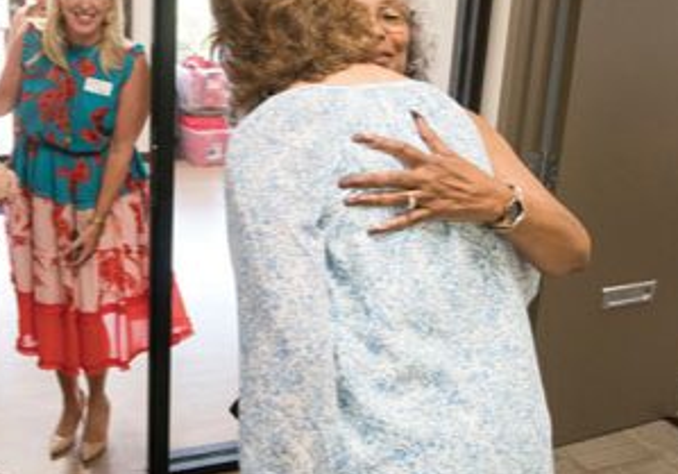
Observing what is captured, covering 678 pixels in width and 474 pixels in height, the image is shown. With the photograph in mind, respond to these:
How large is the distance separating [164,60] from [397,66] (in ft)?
2.87

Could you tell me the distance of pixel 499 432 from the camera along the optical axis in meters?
1.02

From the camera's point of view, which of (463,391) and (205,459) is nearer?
(463,391)

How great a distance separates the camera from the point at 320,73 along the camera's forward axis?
1045 mm

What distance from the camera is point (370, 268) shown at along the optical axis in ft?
3.18

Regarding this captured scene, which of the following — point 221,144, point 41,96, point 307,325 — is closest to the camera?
point 307,325

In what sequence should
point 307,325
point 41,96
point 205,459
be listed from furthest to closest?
point 205,459 → point 41,96 → point 307,325

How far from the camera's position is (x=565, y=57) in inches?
95.1

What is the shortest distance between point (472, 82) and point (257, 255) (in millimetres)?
1646

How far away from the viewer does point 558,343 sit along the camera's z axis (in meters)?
2.73

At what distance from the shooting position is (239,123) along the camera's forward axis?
3.49 ft

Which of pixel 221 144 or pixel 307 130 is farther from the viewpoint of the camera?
pixel 221 144

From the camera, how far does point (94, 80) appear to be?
78.5 inches

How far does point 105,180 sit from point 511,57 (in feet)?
4.09

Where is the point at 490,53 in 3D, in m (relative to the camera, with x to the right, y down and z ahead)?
(0.45, -0.57, 2.41)

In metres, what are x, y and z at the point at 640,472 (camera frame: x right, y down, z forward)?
(0.95, 0.76, 2.79)

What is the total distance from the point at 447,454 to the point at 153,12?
140 centimetres

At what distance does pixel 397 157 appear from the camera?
0.98m

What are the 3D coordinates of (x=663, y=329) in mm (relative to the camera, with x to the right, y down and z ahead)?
(1126, 317, 3024)

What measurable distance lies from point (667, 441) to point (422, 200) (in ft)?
7.85

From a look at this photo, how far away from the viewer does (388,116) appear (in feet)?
3.33

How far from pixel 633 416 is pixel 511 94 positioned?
137 cm

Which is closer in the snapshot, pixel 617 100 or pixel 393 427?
pixel 393 427
